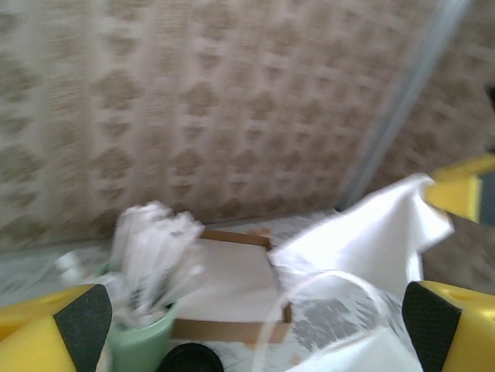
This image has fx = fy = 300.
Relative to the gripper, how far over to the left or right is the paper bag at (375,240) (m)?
Right by 0.112 metres
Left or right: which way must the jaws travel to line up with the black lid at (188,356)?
Left
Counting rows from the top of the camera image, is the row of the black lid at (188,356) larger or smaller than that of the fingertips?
Larger
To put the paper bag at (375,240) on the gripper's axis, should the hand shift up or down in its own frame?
Down
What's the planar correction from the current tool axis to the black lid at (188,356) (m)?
Left by 0.092 metres; down by 0.337 metres
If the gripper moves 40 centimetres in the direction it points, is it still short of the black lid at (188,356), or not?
No
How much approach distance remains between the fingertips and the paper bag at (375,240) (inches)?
6.2 inches
